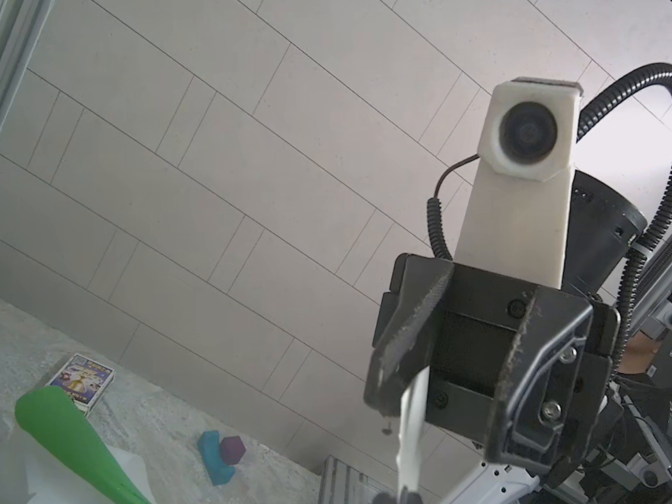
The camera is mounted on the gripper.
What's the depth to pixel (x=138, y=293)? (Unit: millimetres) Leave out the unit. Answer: 749
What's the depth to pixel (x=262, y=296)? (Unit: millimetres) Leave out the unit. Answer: 732
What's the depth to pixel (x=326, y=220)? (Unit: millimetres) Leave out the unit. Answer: 694
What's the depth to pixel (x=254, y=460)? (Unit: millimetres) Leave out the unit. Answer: 699
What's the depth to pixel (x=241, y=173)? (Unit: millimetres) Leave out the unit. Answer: 687
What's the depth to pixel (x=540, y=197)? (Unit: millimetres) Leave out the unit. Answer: 181
